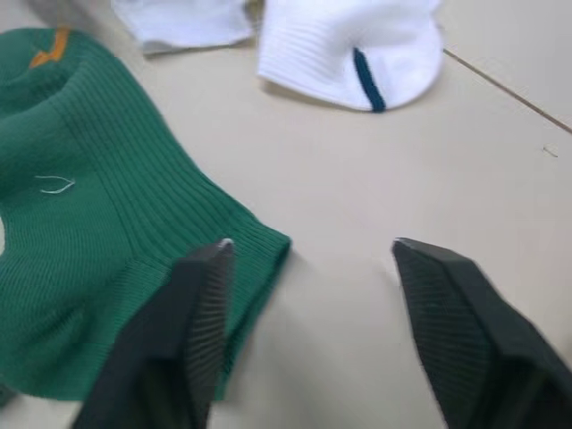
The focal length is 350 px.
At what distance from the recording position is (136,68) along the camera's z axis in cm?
19.4

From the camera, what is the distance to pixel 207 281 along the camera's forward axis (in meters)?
0.075

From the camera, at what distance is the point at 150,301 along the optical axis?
0.070 metres

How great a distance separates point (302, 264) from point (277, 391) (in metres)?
0.047

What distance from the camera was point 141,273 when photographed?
133mm

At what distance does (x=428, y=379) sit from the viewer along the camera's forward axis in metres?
0.082

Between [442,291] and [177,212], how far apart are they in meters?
0.107

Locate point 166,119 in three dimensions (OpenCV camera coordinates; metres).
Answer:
(-0.061, -0.047, 0.177)

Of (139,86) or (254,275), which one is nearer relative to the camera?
(254,275)

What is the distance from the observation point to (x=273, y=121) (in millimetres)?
180

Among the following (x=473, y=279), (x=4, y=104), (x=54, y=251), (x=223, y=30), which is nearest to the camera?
(x=473, y=279)

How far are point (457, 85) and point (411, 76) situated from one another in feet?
0.102

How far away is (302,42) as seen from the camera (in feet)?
0.634

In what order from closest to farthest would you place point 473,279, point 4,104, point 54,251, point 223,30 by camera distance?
point 473,279 → point 54,251 → point 4,104 → point 223,30

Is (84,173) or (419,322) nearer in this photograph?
(419,322)

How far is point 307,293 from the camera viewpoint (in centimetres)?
13.5

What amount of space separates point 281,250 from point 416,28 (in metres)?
0.163

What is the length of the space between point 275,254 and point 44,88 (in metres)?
0.144

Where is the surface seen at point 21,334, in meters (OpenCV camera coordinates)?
(-0.089, 0.041, 0.115)

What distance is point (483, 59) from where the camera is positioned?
217 mm

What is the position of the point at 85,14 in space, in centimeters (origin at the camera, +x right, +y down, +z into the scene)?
(-12.4, -12.2, 21.3)

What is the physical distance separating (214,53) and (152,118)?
2.52 inches

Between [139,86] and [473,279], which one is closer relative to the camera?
[473,279]
